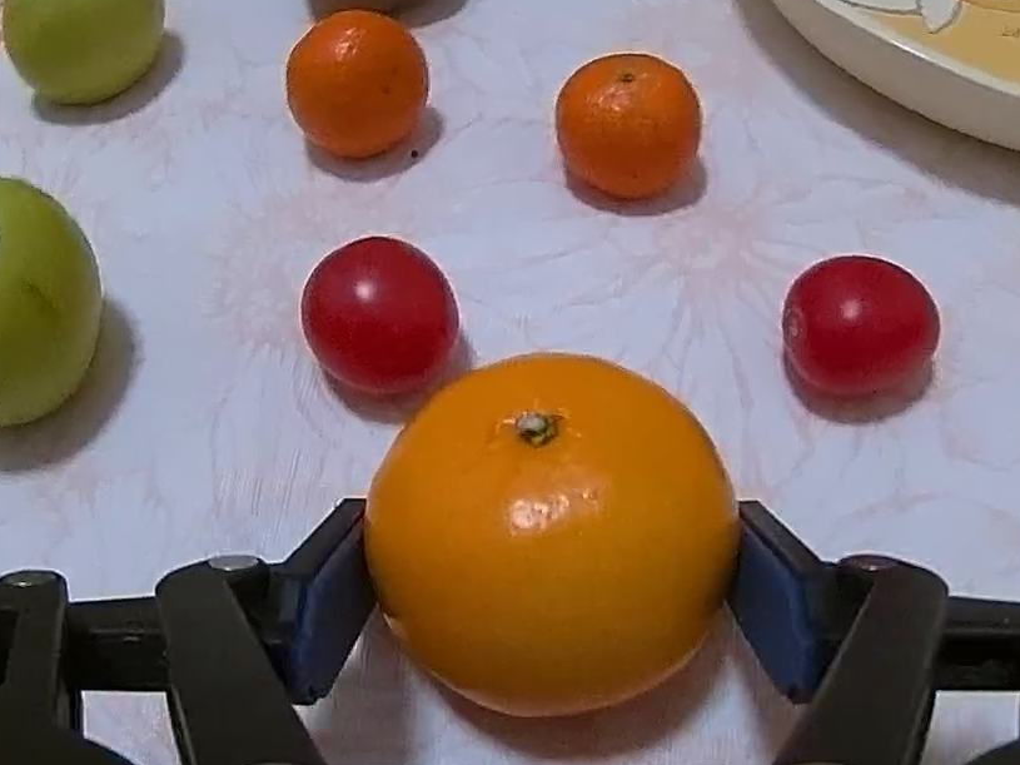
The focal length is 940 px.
will need to grip the larger orange @ x=548, y=518, how wide is it
A rough figure will do. Don't use digits.
two inches
